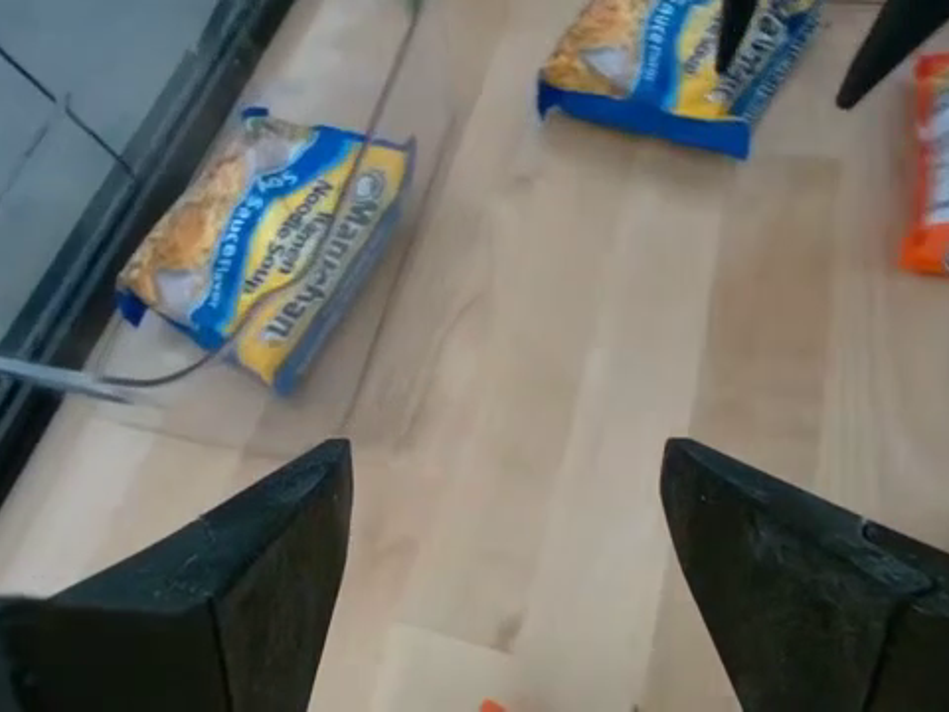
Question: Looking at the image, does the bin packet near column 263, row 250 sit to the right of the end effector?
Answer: no

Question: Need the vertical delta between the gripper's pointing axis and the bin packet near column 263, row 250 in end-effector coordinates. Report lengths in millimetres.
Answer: up: 4mm

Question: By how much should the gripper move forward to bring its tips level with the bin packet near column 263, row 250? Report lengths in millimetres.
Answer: ~195mm

